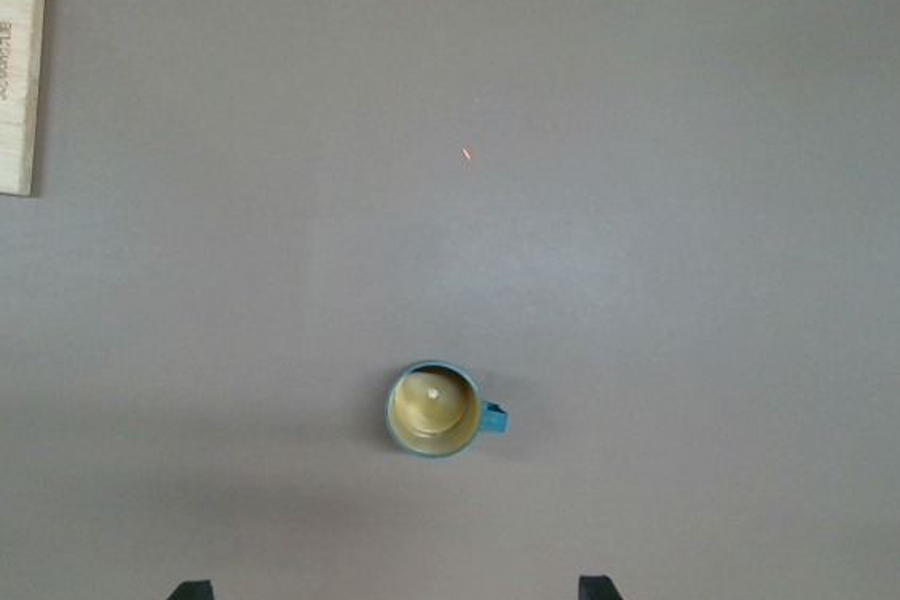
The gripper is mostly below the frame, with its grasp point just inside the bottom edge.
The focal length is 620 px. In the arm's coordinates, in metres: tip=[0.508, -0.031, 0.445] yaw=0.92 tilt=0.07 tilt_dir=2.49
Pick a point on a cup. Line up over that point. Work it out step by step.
Cup: at (434, 410)
Spot straight below the gripper: (423, 403)
Error right in the picture ≈ 0.011 m
Error up in the picture ≈ -0.007 m
Picture right, in the arm's axes = (cos(yaw), sin(yaw)) = (cos(0.92), sin(0.92)) = (0.606, 0.796)
Picture up, in the arm's axes = (-sin(yaw), cos(yaw)) = (-0.796, 0.606)
Move = error right × picture right + error up × picture up = 0.011 × (0.606, 0.796) + (-0.007) × (-0.796, 0.606) = (0.012, 0.005) m
Goal = tip + move = (0.508, -0.031) + (0.012, 0.005) = (0.520, -0.026) m
Length of the move = √(0.012² + 0.005²) = 0.013 m
Lined up to begin with (within 0.02 m)? 0.013 < 0.02, so yes
